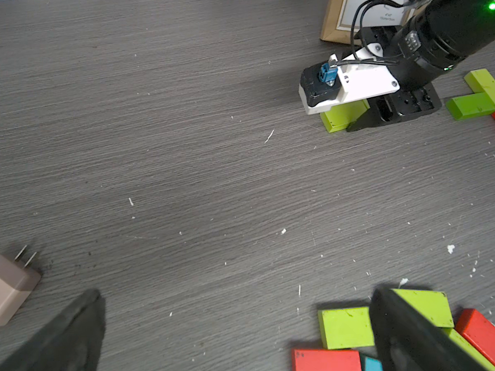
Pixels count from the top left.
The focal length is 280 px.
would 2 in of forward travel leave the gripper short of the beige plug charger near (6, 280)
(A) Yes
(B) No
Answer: A
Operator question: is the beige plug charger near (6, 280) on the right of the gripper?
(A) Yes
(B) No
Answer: B
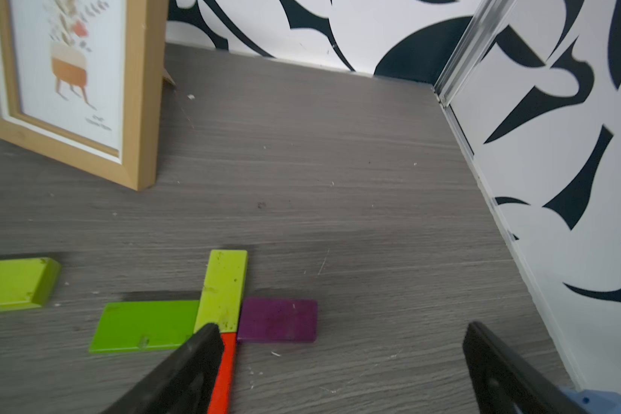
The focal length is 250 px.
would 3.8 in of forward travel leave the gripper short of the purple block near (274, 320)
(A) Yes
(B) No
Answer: B
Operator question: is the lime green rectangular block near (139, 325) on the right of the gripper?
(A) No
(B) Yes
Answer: A
